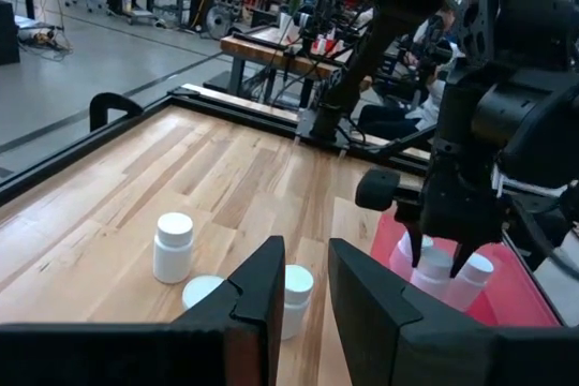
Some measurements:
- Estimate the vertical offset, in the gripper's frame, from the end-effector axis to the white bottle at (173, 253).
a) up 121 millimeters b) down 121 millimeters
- b
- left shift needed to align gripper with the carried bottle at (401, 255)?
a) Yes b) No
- b
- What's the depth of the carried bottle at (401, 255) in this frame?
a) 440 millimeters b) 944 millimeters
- a
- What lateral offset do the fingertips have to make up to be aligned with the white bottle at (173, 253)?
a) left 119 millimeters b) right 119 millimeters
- a
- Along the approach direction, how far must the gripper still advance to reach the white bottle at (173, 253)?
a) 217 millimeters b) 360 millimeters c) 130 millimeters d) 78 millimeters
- a
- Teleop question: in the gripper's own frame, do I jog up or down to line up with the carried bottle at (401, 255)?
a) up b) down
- b
